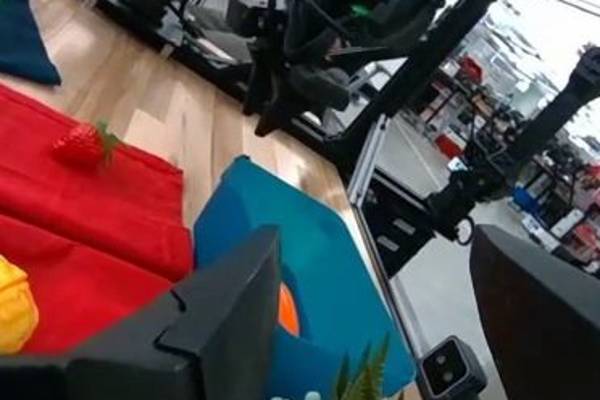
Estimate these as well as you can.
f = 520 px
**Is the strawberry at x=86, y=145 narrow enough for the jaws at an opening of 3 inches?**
yes

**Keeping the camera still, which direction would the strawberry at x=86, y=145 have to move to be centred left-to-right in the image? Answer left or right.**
right

